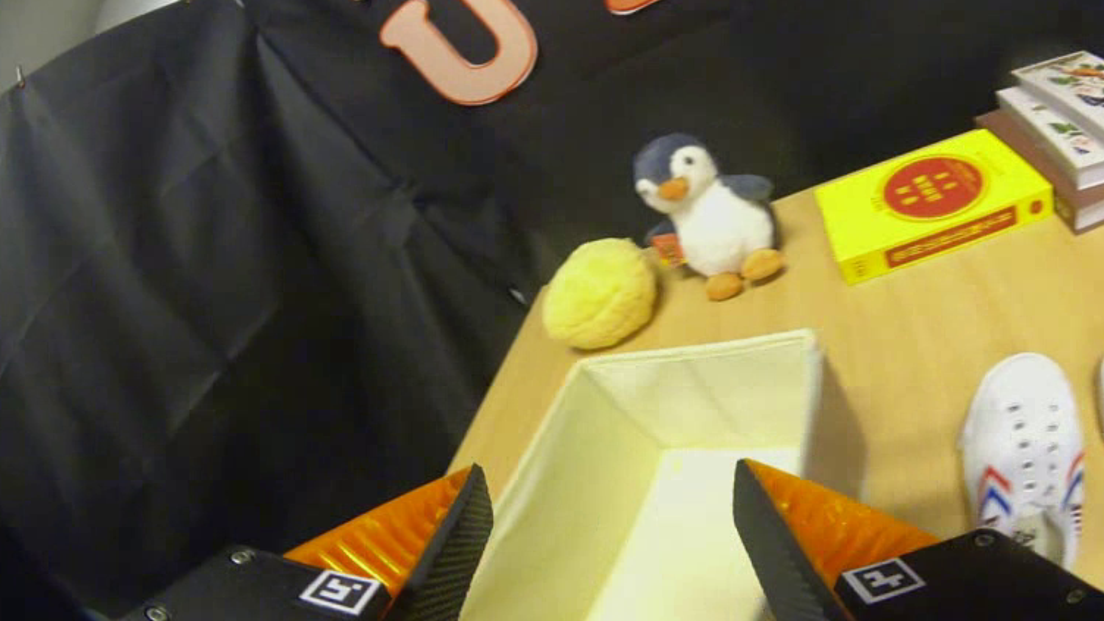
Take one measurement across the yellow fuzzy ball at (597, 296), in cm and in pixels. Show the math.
Physical span ≈ 15.3 cm
Endpoints: (542, 296), (659, 296)
Span in pixels = 659 - 542 = 117 px
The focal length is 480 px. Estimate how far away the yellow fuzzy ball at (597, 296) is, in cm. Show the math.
Depth = focal length · physical span / span in pixels = 480 · 15.3 / 117 = 62.8 cm
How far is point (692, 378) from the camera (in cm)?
31.5
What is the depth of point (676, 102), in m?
0.731
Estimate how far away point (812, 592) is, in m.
0.067
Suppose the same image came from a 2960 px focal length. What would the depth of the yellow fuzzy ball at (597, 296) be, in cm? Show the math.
Depth = focal length · physical span / span in pixels = 2960 · 15.3 / 117 = 387.1 cm
